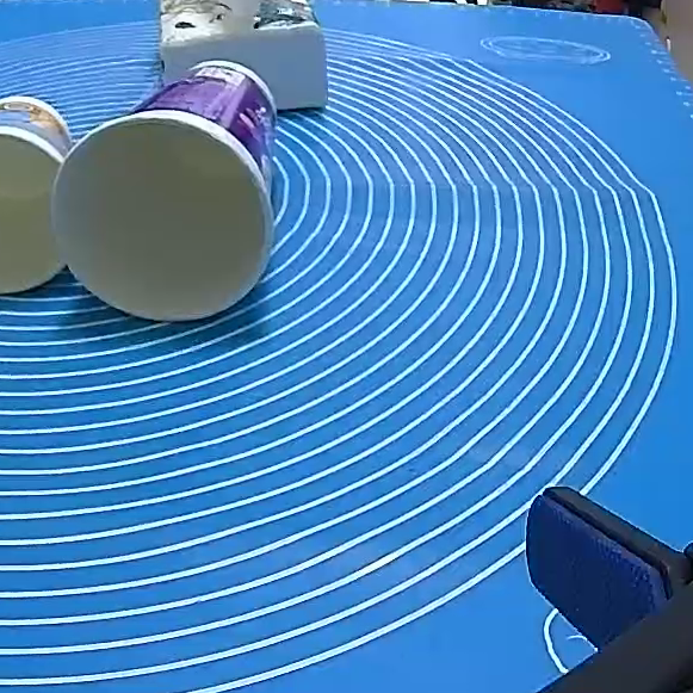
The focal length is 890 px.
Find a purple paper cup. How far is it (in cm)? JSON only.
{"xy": [162, 202], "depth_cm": 30.5}
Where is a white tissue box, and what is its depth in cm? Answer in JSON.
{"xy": [282, 45], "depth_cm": 45.9}
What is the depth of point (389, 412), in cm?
28.4
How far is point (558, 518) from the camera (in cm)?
12.3
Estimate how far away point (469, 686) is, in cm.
19.9
